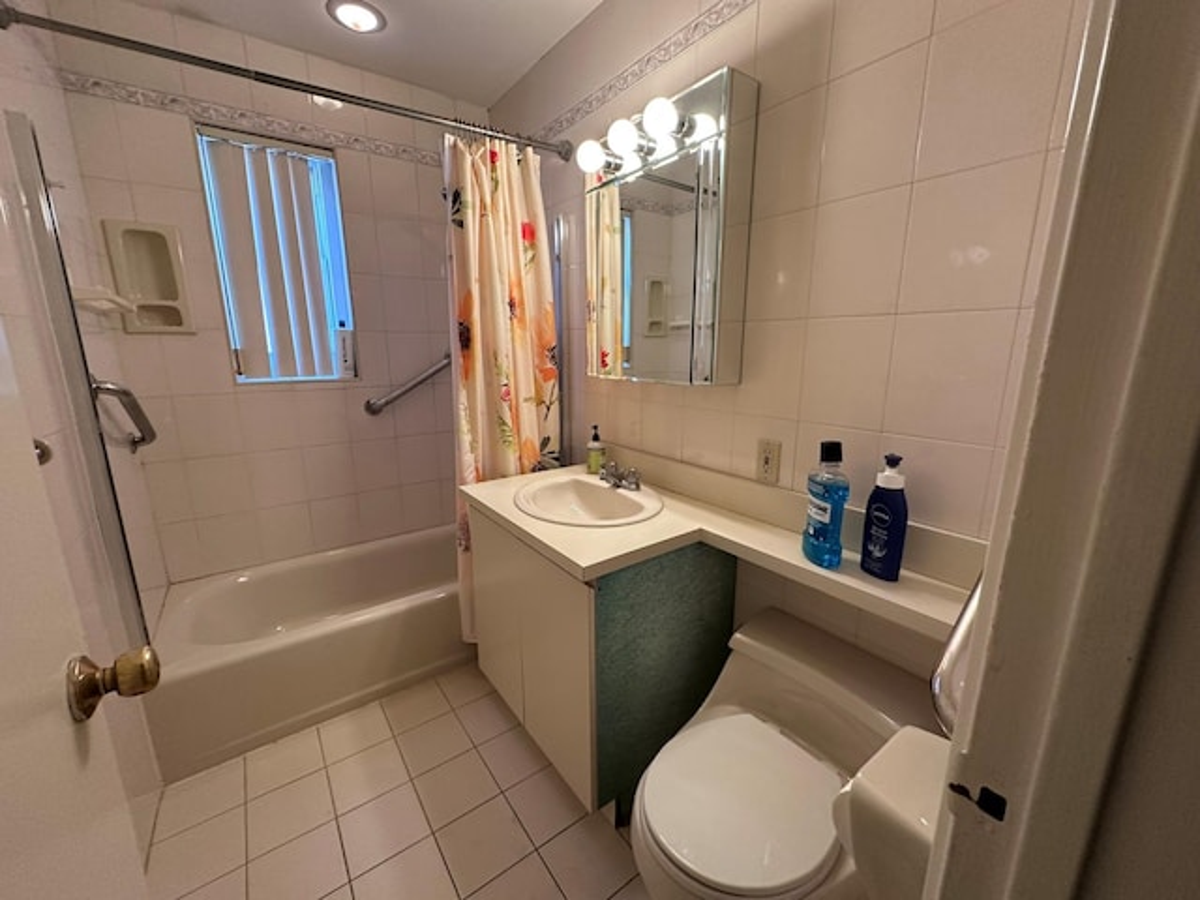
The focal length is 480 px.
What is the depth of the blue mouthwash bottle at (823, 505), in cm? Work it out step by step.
Endpoints: (833, 440), (821, 568)
Real size: about 26.3 cm
Size in pixels = sqrt((833 - 821)^2 + (568 - 440)^2) = 129 px
Distance from the camera = focal length * real size / size in pixels = 480 * 26.3 / 129 = 97.9 cm
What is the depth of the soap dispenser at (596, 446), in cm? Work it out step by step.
Endpoints: (597, 424), (595, 474)
Real size: about 17.7 cm
Size in pixels = sqrt((597 - 595)^2 + (474 - 424)^2) = 50 px
Distance from the camera = focal length * real size / size in pixels = 480 * 17.7 / 50 = 169.9 cm
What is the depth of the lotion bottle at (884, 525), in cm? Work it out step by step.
Endpoints: (896, 453), (879, 580)
Real size: about 24.5 cm
Size in pixels = sqrt((896 - 879)^2 + (580 - 453)^2) = 128 px
Distance from the camera = focal length * real size / size in pixels = 480 * 24.5 / 128 = 91.9 cm
